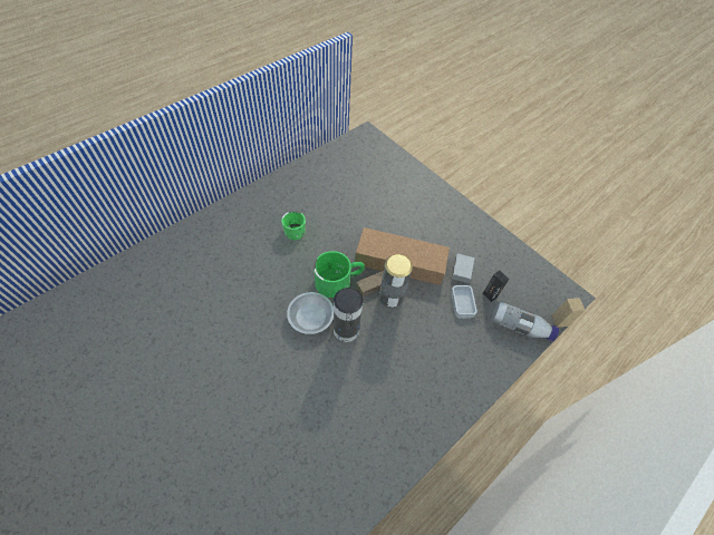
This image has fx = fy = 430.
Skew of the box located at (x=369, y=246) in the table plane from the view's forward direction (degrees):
80
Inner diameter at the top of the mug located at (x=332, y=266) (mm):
71
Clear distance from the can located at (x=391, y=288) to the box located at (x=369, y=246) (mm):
37
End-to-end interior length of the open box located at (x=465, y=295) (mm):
65
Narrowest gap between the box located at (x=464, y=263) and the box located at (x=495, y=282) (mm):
37
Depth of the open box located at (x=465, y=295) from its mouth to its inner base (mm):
13
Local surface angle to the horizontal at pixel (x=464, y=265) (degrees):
0
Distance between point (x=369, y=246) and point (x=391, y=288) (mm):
137
